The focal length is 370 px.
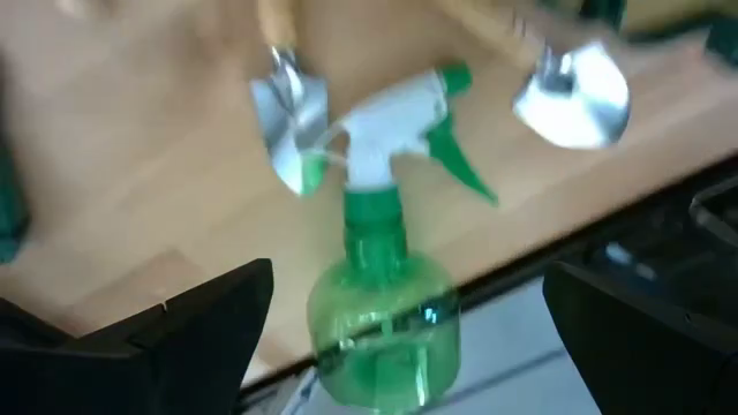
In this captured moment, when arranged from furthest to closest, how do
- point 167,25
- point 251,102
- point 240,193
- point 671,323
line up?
1. point 240,193
2. point 251,102
3. point 167,25
4. point 671,323

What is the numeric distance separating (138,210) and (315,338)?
0.12m

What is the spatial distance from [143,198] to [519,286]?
0.27 metres

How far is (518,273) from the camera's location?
285 millimetres

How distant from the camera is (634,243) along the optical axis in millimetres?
267

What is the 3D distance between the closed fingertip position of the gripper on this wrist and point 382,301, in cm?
9.4

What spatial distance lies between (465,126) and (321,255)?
0.397ft

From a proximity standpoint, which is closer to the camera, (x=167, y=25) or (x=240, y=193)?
(x=167, y=25)

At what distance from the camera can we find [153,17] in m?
0.16

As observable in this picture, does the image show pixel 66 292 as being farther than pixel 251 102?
Yes

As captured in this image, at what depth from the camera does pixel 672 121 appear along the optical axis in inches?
8.98

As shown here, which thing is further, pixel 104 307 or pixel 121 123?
pixel 104 307

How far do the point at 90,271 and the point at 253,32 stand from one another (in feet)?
0.58

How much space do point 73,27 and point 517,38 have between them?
7.71 inches

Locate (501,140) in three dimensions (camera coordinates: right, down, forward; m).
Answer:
(0.075, -0.042, 0.218)

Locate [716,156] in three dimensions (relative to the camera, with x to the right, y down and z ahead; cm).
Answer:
(23.2, -3.7, 24.9)

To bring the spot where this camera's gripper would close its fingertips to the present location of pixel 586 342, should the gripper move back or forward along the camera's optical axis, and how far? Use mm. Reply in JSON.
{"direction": "back", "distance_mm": 21}

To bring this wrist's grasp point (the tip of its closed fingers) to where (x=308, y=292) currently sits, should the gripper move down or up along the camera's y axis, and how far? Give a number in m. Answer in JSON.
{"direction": "down", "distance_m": 0.038}

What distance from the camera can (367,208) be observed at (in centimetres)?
19.4

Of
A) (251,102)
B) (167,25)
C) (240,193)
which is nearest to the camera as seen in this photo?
(167,25)

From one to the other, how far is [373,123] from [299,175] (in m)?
0.05

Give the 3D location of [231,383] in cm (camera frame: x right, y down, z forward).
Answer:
(-3.2, 3.9, 8.4)

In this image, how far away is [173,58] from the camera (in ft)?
0.56

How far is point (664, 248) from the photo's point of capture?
0.836 ft

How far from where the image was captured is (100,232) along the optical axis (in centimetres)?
21.4

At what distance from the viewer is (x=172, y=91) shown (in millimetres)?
177

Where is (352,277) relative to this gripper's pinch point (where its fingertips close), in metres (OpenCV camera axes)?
(-0.021, 0.018, 0.101)
